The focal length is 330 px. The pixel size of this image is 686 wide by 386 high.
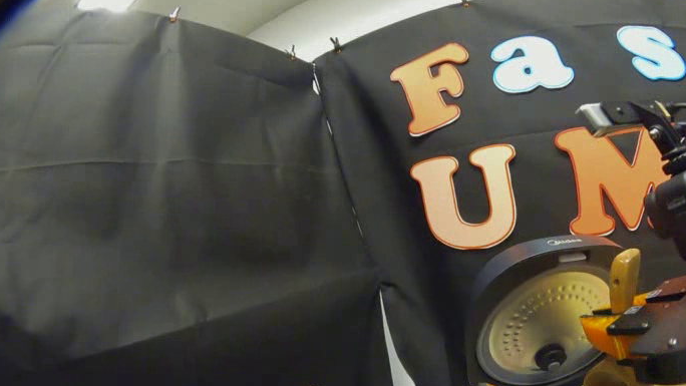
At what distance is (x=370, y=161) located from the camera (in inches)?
43.73

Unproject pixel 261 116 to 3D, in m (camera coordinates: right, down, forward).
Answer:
(-0.257, -0.277, 0.964)

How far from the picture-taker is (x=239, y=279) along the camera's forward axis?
2.248 feet

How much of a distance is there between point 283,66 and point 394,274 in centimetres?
97.8

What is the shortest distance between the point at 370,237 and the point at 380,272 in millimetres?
144

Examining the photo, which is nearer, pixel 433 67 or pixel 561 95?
pixel 561 95

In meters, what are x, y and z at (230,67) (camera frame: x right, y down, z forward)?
(-0.368, -0.471, 0.923)

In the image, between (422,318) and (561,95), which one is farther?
(422,318)

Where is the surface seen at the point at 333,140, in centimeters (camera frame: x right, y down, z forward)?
(-3.9, -22.6, 120.8)

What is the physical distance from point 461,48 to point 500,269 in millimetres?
903

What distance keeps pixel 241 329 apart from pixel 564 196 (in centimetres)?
84.9

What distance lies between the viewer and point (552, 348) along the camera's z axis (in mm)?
292

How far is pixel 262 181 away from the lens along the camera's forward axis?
86.4 centimetres

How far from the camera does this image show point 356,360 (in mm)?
889

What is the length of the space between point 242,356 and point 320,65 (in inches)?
49.69

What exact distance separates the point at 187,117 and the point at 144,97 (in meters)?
0.136

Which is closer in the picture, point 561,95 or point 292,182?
point 561,95

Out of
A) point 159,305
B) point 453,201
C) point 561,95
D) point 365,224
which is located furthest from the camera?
point 365,224

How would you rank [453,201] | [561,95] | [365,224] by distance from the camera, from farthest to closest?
[365,224]
[453,201]
[561,95]

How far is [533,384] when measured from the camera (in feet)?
0.957

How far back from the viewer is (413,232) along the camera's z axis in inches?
40.74

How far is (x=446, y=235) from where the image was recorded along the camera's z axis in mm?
912

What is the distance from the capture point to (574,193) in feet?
2.098
